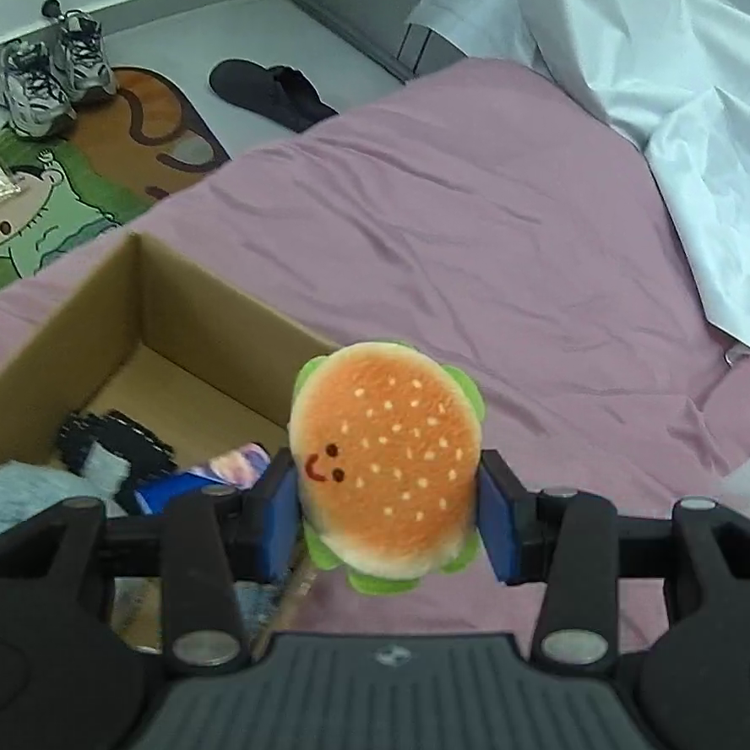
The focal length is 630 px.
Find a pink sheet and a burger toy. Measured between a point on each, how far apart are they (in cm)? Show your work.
Pink sheet: at (442, 258), depth: about 45.5 cm
Burger toy: at (387, 478), depth: about 12.4 cm
Gap in the image plane: about 8.3 cm
Depth gap = 45.5 - 12.4 = 33.1 cm
Straight-line distance = sqrt(gap in the image plane^2 + depth gap^2) = sqrt(8.3^2 + 33.1^2) = 34.1 cm
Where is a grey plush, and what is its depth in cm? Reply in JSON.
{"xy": [2, 499], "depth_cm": 21.5}
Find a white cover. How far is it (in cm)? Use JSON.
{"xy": [695, 47], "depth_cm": 66.6}
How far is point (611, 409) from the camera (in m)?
0.417
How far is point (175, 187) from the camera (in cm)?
101.8
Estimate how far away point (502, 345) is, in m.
0.424
